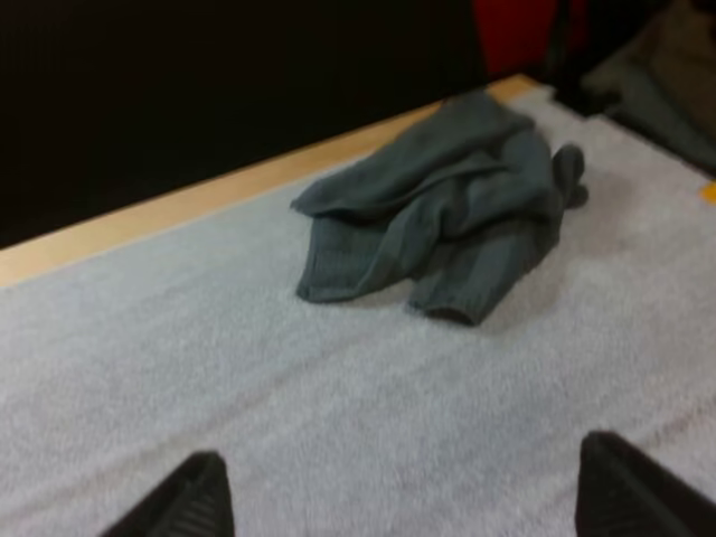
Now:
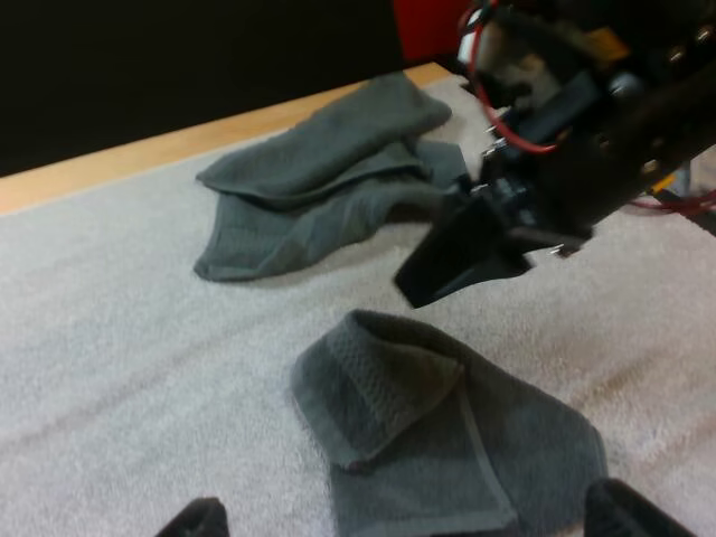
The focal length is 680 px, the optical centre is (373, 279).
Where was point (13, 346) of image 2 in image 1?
[131, 369]
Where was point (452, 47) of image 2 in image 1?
[538, 60]
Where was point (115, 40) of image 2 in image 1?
[213, 78]
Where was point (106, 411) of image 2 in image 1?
[215, 429]
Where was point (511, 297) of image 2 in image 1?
[607, 312]
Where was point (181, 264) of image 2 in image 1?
[279, 288]
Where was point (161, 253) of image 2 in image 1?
[261, 278]
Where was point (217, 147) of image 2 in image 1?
[309, 173]
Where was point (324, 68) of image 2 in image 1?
[409, 90]
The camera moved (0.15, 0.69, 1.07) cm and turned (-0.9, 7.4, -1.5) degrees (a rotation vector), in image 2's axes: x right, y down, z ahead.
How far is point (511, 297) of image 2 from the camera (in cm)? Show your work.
In image 1: (607, 312)
Lens distortion: small
Corrected for the turn = (607, 312) rotated by (0.9, -7.4, 1.5) degrees = (512, 305)
Parallax in y = 305 - 297 = 8 px, too small to triangulate
Depth by eye ≈ 54.5 cm
